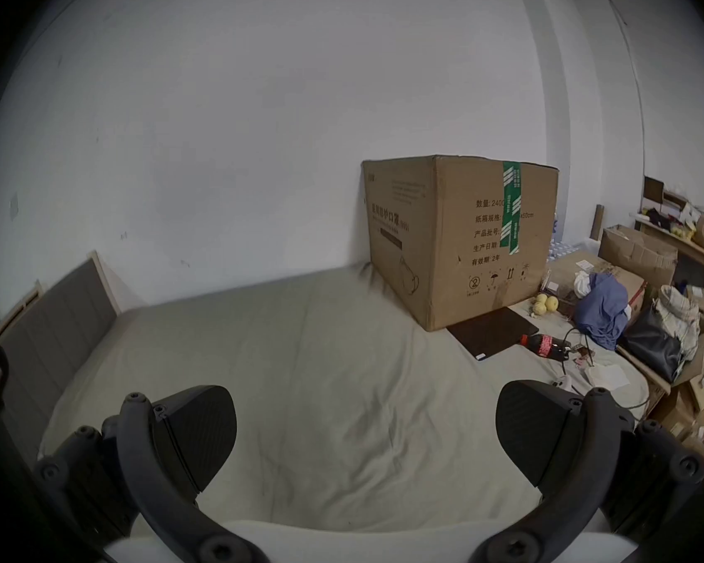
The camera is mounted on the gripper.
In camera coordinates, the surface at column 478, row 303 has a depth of 0.680 m.
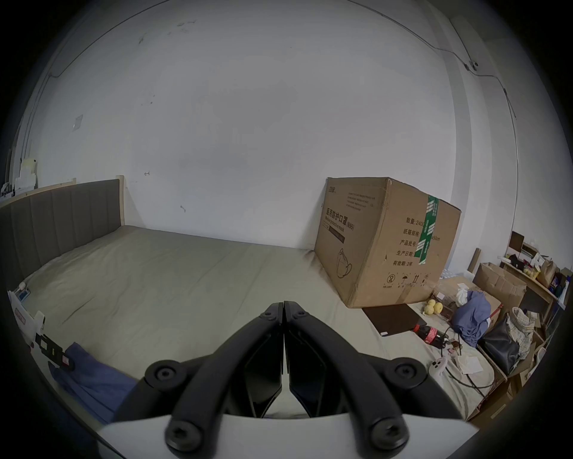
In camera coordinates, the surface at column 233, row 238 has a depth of 1.092 m.
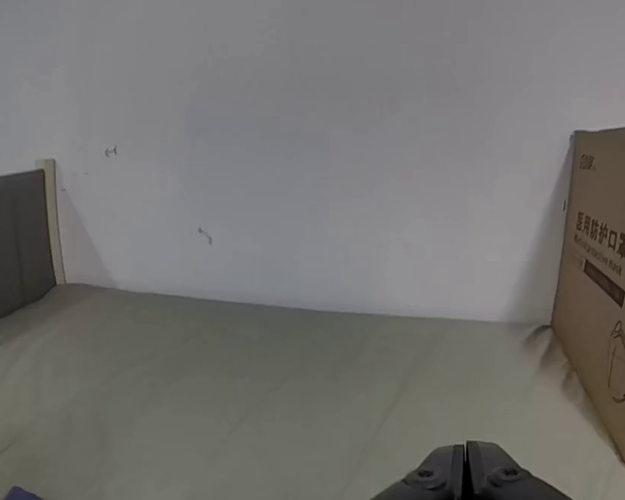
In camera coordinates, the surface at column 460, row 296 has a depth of 1.014 m.
